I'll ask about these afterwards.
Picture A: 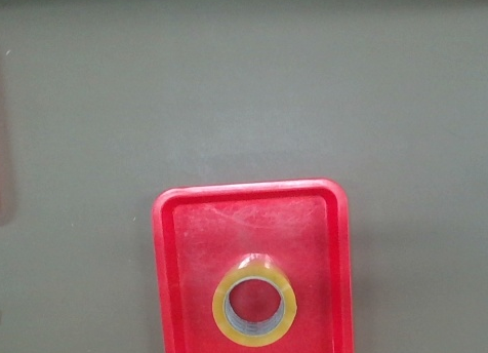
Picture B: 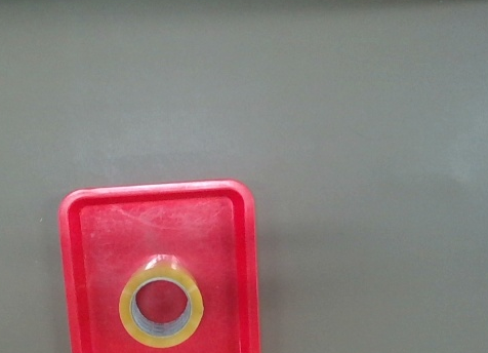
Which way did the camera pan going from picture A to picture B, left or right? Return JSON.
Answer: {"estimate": "right"}
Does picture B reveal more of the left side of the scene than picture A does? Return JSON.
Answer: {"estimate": "no"}
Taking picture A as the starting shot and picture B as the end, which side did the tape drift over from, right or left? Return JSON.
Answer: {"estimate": "right"}
